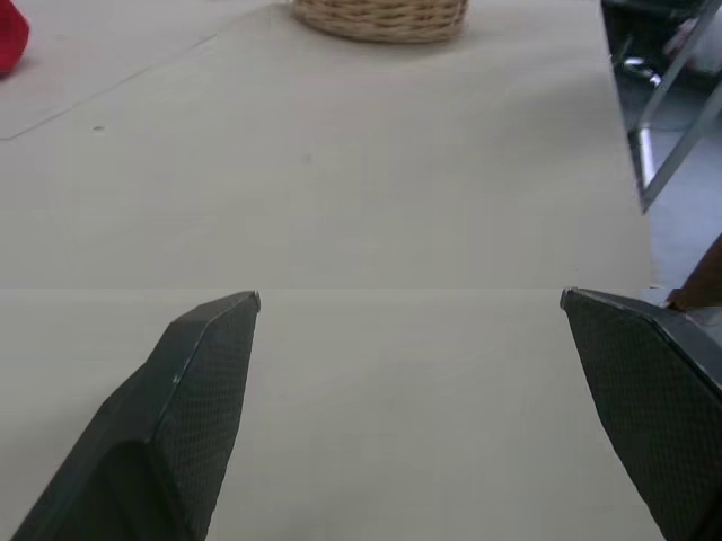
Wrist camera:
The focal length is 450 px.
The spot at pixel (616,389) — depth?
Answer:
0.081 m
What's the camera depth reading for the spot at pixel (663,396)?
Answer:
0.068 m
what is distance of the spot at pixel (661,384) to the camera
Answer:
0.069 m
What's the camera's distance to the spot at pixel (624,418)?
Answer:
0.078 m
Judging from the image, how far is the spot at pixel (183,461) from the spot at pixel (663,396)?
Answer:
0.073 m
Depth estimate for the spot at pixel (183,461), please.
Answer:
0.061 m
Based on this photo, what's the distance between the spot at pixel (624,418) and the spot at pixel (616,389)?
Answer:
0.005 m
What depth does the camera see the spot at pixel (659,494) at?
Answer:
0.069 m
